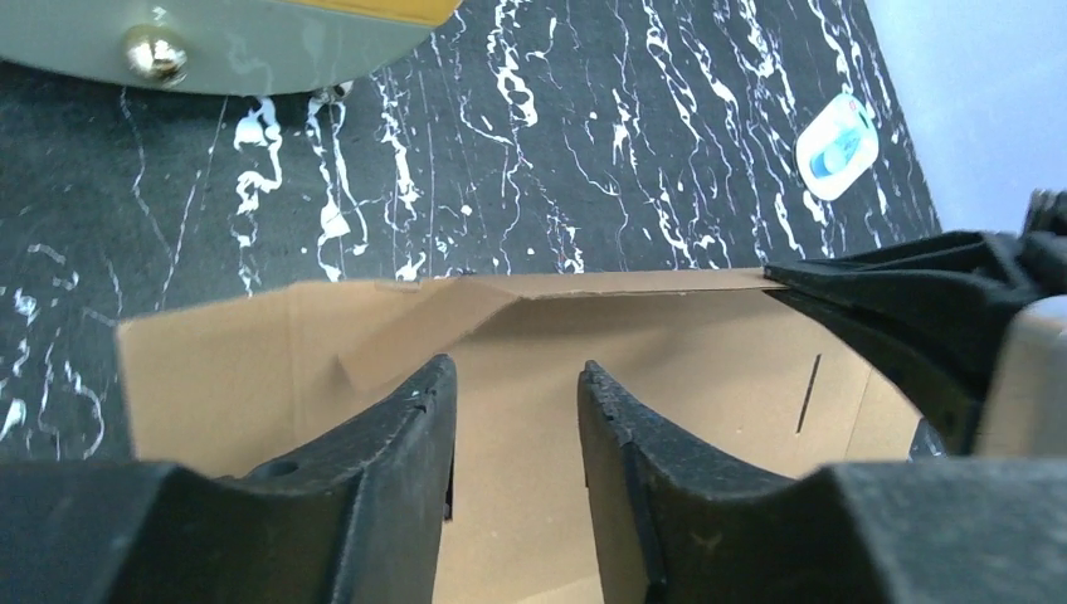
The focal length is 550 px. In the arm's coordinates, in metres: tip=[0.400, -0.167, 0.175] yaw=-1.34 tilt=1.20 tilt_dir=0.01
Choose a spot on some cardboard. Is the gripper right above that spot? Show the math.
Cardboard: at (705, 349)
Going straight down, the gripper lands at: (372, 412)
Offset right in the image ~ 0.164 m
Offset up in the image ~ 0.037 m
Image right, in the arm's axes = (cos(yaw), sin(yaw)) = (cos(-1.34), sin(-1.34)) = (0.229, -0.973)
Image up, in the arm's axes = (-sin(yaw), cos(yaw)) = (0.973, 0.229)
Move = offset right * image right + offset up * image up = 0.164 * (0.229, -0.973) + 0.037 * (0.973, 0.229) = (0.074, -0.151) m
Target = tip + move = (0.400, -0.167) + (0.074, -0.151) = (0.474, -0.318) m
Distance to move = sqrt(0.074**2 + (-0.151)**2) = 0.168 m
Lined up (within 0.02 m)? 0.168 >= 0.02, so no
